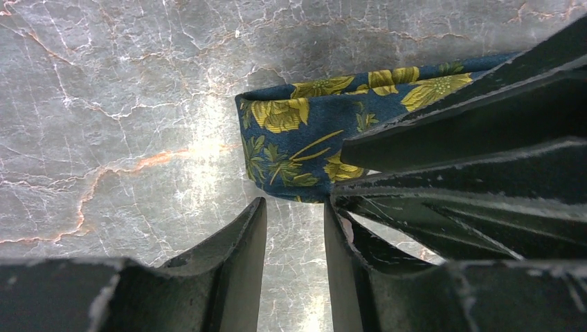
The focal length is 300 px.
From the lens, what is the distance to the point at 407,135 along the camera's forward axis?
3.88 inches

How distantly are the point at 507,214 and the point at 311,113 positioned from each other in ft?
0.26

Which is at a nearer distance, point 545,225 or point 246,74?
point 545,225

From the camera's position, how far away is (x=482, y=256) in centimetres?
9.6

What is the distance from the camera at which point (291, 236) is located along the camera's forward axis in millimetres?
197

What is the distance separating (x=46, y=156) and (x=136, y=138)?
2.04 inches

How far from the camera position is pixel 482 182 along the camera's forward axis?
2.74 inches

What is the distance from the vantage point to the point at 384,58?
173 mm

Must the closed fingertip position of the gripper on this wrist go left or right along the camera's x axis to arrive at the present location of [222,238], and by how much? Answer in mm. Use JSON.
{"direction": "left", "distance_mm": 22}

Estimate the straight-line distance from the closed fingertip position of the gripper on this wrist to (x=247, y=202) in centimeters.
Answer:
4.9

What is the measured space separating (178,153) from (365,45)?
0.13 m

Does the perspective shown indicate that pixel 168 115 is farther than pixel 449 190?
Yes

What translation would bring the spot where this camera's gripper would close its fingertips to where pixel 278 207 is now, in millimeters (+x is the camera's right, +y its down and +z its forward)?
(-11, 8, 42)

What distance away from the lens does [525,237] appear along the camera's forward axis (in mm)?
80

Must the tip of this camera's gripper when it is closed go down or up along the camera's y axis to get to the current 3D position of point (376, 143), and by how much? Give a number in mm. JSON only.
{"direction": "up", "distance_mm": 27}

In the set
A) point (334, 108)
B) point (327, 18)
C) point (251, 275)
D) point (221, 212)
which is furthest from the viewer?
point (221, 212)

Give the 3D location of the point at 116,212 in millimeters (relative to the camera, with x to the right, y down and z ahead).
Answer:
(-111, 28, 182)

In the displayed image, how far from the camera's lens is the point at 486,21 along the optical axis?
174mm

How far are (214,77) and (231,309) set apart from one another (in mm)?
132

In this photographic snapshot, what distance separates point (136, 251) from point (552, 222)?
0.21 metres

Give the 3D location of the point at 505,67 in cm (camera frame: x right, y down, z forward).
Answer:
(5.6, -2.7, 8.0)

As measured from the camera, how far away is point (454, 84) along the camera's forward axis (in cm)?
16.5

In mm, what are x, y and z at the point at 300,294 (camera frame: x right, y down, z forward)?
(1, 90, 210)

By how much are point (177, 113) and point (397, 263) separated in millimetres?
146

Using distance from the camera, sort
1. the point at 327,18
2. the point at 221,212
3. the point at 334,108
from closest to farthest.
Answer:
the point at 334,108 → the point at 327,18 → the point at 221,212

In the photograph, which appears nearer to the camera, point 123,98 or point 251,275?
point 251,275

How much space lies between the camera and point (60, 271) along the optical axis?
3.3cm
